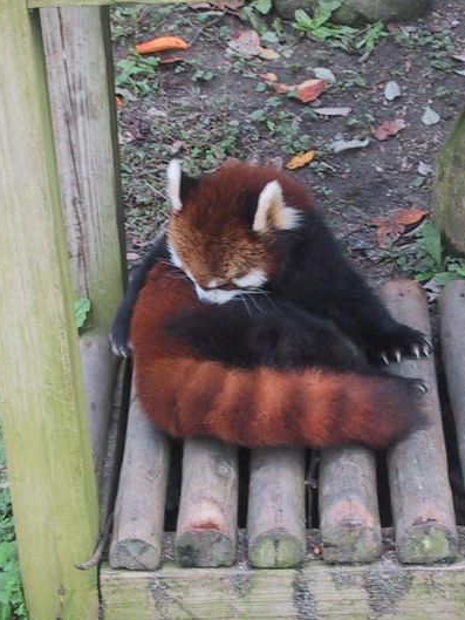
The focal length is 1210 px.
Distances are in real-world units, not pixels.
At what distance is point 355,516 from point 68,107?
134cm

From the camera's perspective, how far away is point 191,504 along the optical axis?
8.83ft

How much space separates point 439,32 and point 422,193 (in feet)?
4.10

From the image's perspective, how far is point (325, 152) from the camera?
16.0ft

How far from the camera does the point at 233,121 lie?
5010 mm

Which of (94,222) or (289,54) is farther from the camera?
(289,54)

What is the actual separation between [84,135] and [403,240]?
1543 millimetres

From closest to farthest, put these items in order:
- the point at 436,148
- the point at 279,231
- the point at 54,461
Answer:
the point at 54,461, the point at 279,231, the point at 436,148

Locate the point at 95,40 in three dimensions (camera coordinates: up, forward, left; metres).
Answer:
(0.69, 3.11, 0.35)

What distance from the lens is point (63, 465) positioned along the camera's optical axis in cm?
247

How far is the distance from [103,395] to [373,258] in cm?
147

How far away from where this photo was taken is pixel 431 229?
4.14 m

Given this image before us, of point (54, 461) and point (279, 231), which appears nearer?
point (54, 461)

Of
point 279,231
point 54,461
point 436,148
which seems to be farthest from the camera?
point 436,148

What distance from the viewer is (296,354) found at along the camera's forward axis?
2883 millimetres

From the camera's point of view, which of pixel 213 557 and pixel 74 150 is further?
pixel 74 150

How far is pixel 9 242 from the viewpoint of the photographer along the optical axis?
7.30ft

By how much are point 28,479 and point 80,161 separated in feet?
3.52

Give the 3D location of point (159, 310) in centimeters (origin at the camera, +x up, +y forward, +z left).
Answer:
(0, 304, 18)

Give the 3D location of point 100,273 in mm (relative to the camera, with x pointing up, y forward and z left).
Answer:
(103, 3442, 374)

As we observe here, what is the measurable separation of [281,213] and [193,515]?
2.68 ft

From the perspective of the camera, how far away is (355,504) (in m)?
2.64

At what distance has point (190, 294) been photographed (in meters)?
3.11
